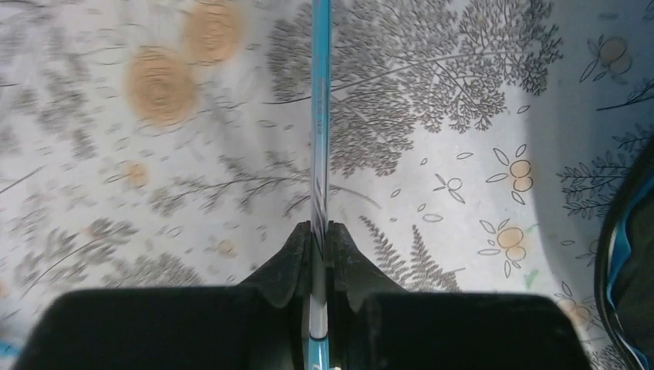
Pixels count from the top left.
Need depth of the spot at x=167, y=227 from the camera. Use centimetres. -> 19.5
Need depth of the spot at x=498, y=233 from the camera. Use centimetres. -> 17.1
Need depth of the spot at x=363, y=170 from the camera. Use centimetres. -> 17.1
